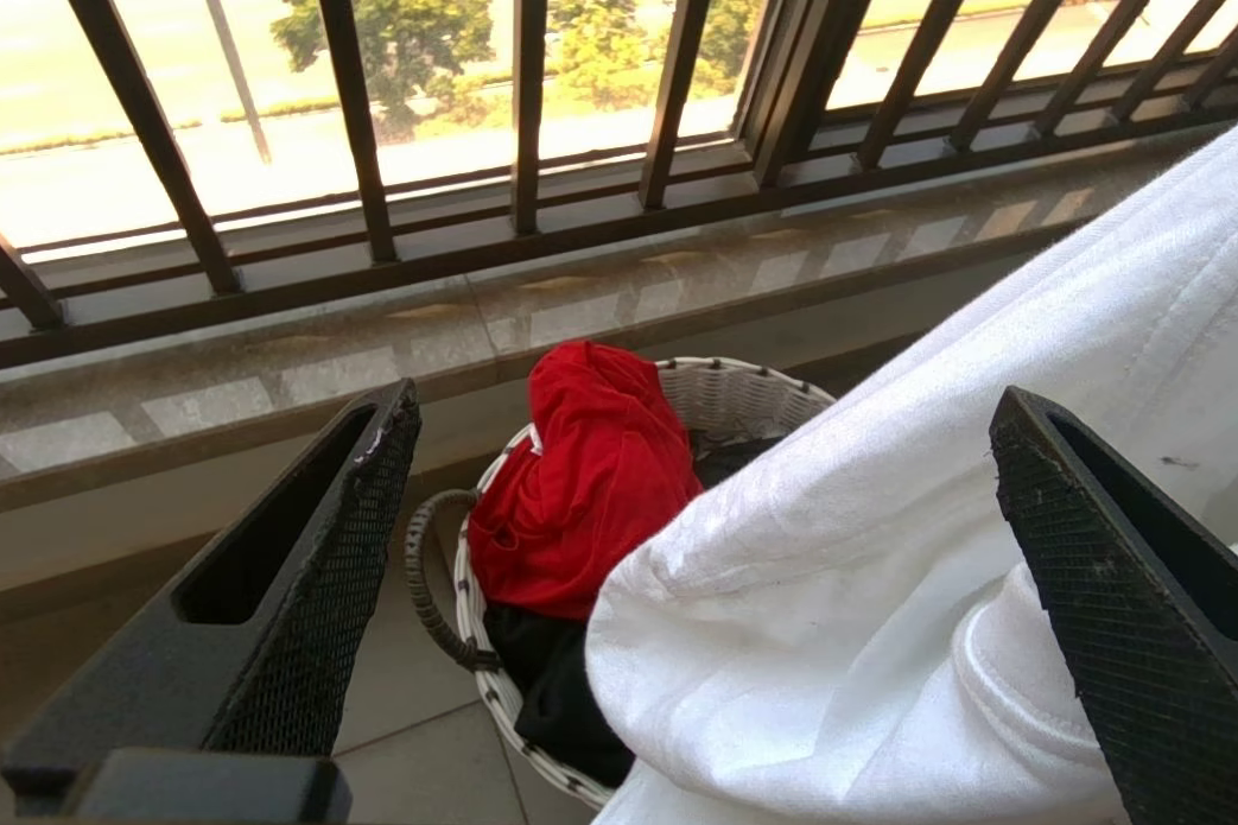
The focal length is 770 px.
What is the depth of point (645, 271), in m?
0.777
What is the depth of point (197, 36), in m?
0.487
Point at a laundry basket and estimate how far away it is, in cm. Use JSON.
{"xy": [736, 399], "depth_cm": 68.8}
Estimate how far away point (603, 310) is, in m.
0.747
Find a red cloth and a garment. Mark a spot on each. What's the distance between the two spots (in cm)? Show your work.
Red cloth: at (577, 502), depth: about 54.7 cm
Garment: at (540, 642), depth: about 55.4 cm
Difference across the image: about 10.5 cm
Depth difference = 55.4 - 54.7 = 0.7 cm
Straight-line distance = sqrt(difference across the image^2 + depth difference^2) = sqrt(10.5^2 + 0.7^2) = 10.5 cm
